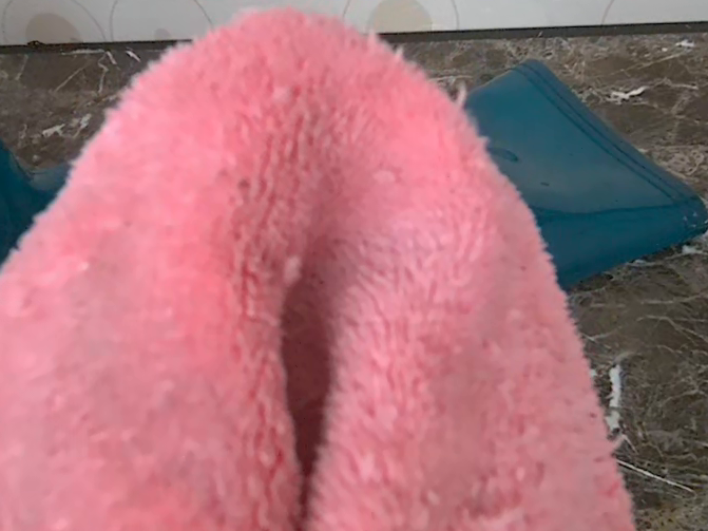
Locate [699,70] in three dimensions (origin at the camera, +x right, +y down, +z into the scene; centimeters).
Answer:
(25.9, -13.8, 57.1)

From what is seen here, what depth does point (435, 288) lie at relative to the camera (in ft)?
0.277

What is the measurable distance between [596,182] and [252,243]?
43.3 cm

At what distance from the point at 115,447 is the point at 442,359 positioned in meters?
0.037

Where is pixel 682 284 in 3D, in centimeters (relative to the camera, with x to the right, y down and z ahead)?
(20.5, 1.2, 47.3)

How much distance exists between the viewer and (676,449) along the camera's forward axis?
41.4 cm

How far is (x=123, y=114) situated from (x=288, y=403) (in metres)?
0.039

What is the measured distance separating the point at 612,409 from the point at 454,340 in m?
0.378

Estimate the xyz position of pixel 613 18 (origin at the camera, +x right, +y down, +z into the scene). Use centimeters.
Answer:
(21.7, -19.6, 63.3)

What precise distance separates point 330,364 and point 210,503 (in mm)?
20

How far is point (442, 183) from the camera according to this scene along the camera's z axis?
89 mm

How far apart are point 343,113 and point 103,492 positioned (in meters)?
0.050

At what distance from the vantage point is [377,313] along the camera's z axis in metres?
0.084

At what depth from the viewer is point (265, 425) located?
76 mm

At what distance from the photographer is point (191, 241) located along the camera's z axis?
79mm

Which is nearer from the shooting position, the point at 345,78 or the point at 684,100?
the point at 345,78

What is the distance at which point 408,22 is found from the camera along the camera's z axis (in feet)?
2.126

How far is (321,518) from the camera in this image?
75 mm

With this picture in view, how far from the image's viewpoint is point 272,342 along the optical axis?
8.0 cm
